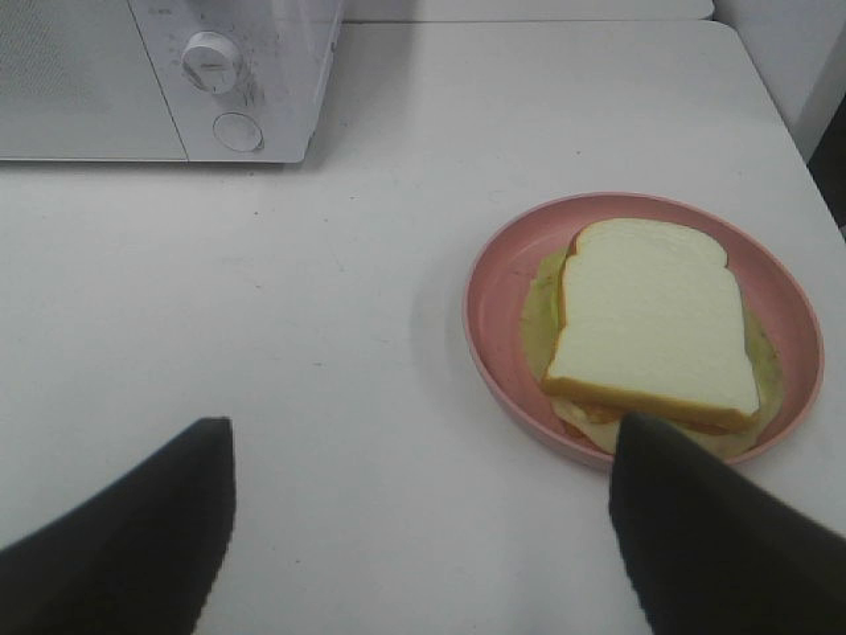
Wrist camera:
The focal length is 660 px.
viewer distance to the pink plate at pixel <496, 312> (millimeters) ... 431
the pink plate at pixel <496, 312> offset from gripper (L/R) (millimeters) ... 54 right
